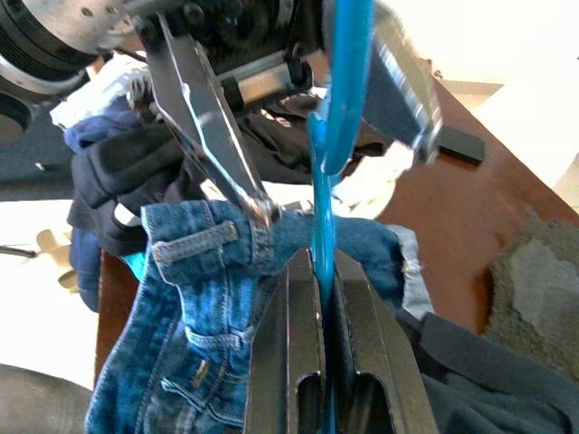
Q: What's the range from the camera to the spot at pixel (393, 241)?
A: 34.3 cm
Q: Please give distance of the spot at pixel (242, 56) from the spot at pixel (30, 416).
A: 46.7 cm
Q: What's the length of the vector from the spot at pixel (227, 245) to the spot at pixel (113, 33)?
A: 14.3 cm
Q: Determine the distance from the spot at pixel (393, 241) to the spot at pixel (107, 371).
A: 25.5 cm
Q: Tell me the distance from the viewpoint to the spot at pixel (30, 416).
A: 40.2 cm
